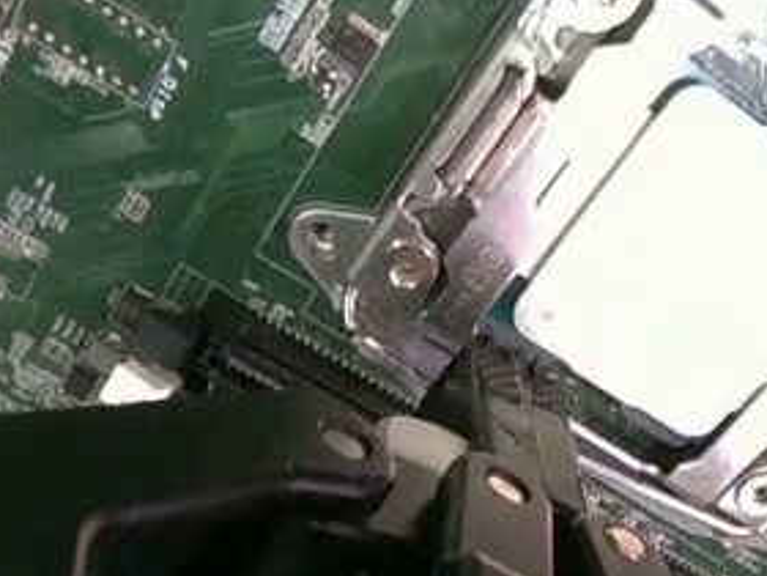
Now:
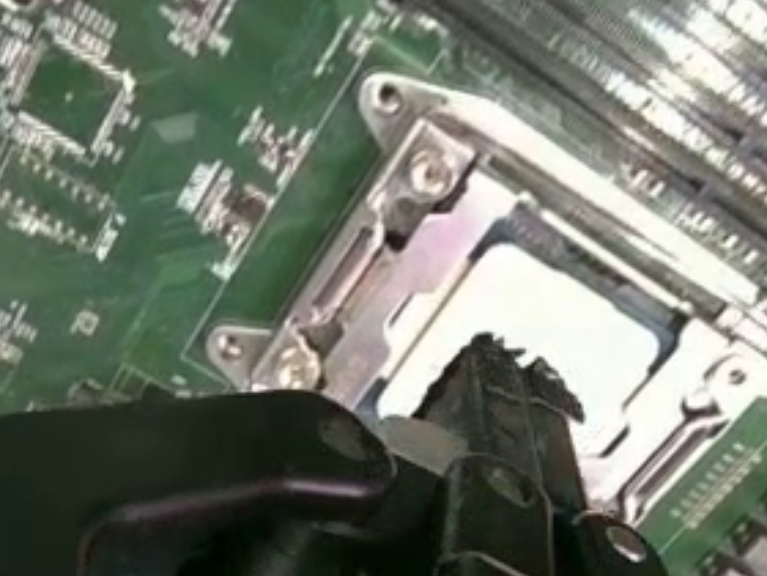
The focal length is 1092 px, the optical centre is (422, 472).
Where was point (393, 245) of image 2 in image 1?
[547, 92]
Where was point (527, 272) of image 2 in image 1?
[724, 129]
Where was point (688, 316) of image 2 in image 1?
out of view
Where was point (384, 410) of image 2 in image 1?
[521, 318]
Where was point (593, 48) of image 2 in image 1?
out of view
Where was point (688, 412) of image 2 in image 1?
out of view
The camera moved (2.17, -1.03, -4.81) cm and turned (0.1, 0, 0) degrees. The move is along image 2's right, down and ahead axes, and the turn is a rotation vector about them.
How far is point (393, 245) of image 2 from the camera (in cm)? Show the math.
In image 1: (547, 92)
Lens distortion: small
With the camera's turn undone = (547, 92) rotated by (-0.1, 0, 0) degrees = (547, 94)
Disparity in x = 547 − 393 = 154 px
Pixels from centre = 547 − 422 = 125 px
Depth = (focal length × move right − pixels from centre × move ahead) / disparity = (1092 × 2.17 − 125 × (-4.81)) / 154 = (2369.64 − (-601.25)) / 154 = 2970.89 / 154 = 19.3 cm
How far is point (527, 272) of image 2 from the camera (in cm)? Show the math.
In image 1: (724, 129)
Lens distortion: small
With the camera's turn undone = (724, 129) rotated by (-0.1, 0, 0) degrees = (724, 131)
Disparity in x = 724 − 527 = 197 px
Pixels from centre = 724 − 422 = 302 px
Depth = (focal length × move right − pixels from centre × move ahead) / disparity = (1092 × 2.17 − 302 × (-4.81)) / 197 = (2369.64 − (-1452.62)) / 197 = 3822.26 / 197 = 19.4 cm
